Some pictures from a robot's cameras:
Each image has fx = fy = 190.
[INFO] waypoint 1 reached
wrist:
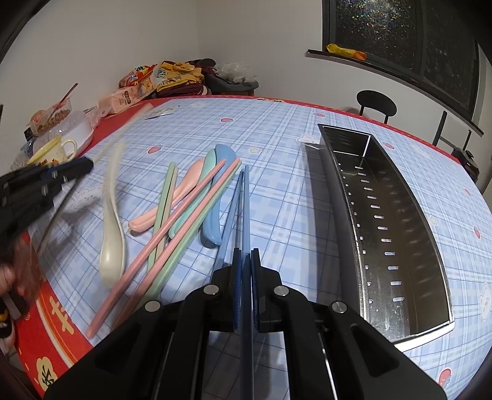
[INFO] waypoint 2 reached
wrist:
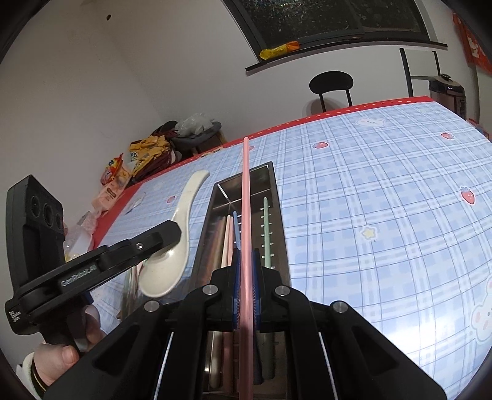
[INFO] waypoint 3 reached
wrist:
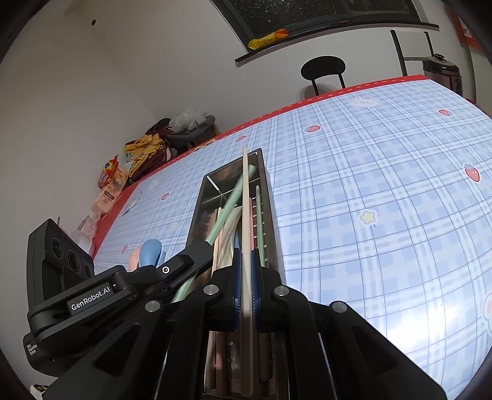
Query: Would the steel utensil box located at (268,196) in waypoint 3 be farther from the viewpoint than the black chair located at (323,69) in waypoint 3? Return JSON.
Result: {"value": false}
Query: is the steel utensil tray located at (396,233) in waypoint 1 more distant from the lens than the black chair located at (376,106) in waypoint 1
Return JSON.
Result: {"value": false}
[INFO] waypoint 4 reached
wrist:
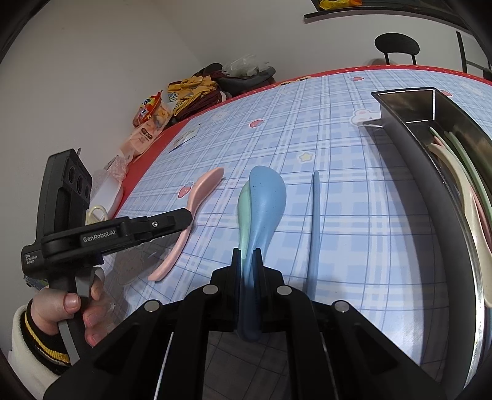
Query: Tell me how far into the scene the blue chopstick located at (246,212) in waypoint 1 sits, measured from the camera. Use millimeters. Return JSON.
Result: {"value_mm": 169}
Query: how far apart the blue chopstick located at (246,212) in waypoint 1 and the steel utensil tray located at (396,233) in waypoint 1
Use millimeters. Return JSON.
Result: {"value_mm": 165}
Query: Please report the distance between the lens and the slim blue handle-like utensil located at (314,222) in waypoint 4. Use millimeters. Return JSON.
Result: {"value_mm": 137}
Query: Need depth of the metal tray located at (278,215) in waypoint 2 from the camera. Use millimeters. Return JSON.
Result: {"value_mm": 182}
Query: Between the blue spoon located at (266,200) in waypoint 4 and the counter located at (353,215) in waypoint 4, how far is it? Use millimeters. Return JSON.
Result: {"value_mm": 68}
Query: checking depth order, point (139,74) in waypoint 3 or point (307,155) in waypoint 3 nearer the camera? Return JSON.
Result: {"value": "point (307,155) in waypoint 3"}
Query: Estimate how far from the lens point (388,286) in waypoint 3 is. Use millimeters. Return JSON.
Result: {"value_mm": 100}
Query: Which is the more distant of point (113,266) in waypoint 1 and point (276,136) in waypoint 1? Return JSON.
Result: {"value": "point (276,136) in waypoint 1"}
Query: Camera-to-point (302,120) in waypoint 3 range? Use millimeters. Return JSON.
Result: {"value_mm": 344}
